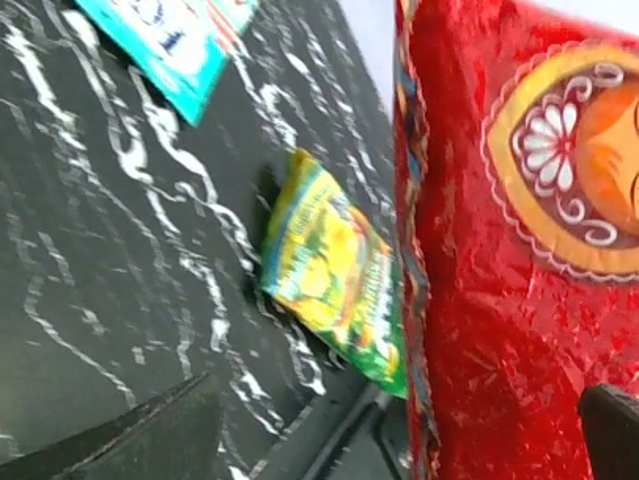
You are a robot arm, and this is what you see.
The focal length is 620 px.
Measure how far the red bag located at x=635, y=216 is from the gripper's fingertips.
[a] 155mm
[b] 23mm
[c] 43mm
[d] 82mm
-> d
